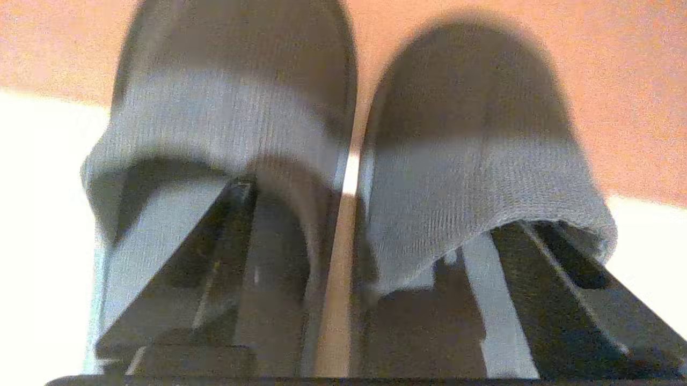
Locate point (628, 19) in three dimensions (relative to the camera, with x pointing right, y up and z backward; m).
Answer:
(0.209, 0.128, -0.247)

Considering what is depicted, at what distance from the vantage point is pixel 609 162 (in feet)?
0.69

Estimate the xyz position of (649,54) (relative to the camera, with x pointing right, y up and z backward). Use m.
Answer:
(0.219, 0.101, -0.242)

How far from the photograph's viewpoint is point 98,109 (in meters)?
0.15

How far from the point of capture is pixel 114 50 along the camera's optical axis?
0.16 m

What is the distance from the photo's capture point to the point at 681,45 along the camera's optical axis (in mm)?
249

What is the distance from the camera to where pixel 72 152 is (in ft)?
0.47

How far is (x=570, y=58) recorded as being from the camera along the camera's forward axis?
22.9 centimetres

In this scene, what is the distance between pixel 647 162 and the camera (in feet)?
0.70

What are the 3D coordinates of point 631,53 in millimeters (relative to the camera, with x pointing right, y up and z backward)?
(205, 100, -240)

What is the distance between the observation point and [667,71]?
24.0cm

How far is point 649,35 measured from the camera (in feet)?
0.81
